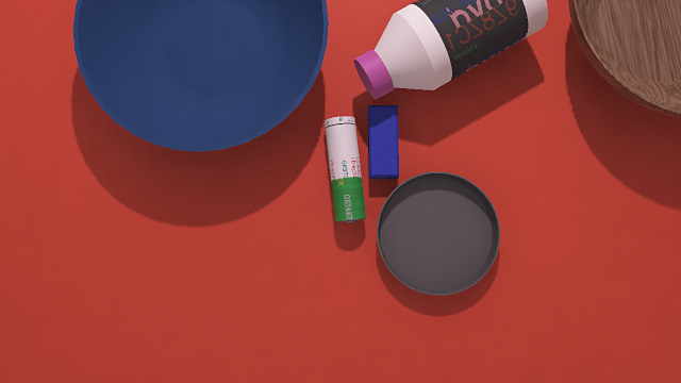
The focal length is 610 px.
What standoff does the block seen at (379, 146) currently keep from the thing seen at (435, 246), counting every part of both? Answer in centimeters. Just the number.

0.4

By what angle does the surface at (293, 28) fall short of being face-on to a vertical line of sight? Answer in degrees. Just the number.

43

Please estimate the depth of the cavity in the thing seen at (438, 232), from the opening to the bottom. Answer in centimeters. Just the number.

1.1

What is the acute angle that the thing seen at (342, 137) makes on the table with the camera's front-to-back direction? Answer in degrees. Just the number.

5

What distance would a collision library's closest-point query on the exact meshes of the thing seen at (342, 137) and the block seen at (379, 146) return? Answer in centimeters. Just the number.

0.5

